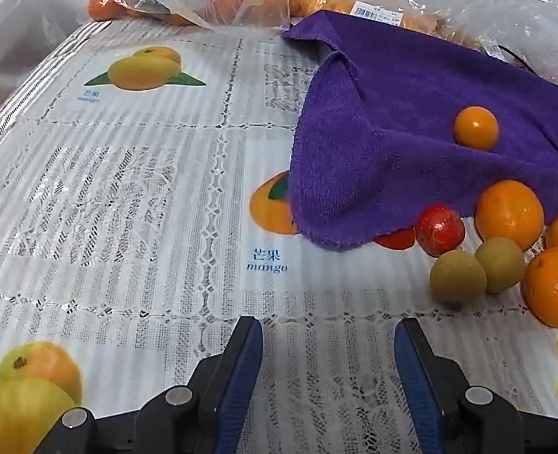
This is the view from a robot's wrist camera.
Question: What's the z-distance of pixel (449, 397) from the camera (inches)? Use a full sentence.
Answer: From where the picture was taken, pixel (449, 397) is about 2.8 inches away.

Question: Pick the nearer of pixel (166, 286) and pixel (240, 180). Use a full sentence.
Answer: Comparing pixel (166, 286) with pixel (240, 180), the nearer to the camera is pixel (166, 286).

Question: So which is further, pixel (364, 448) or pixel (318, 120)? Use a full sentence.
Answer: When pixel (364, 448) and pixel (318, 120) are compared by camera distance, the farther is pixel (318, 120).

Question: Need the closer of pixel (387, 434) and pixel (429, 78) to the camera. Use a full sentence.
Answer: Measured from the camera, the closer of pixel (387, 434) and pixel (429, 78) is pixel (387, 434).

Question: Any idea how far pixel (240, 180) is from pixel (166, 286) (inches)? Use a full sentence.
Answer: The distance separating pixel (240, 180) and pixel (166, 286) is roughly 2.7 inches.

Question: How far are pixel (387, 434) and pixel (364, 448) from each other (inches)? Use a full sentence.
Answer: The distance from pixel (387, 434) to pixel (364, 448) is 0.4 inches.

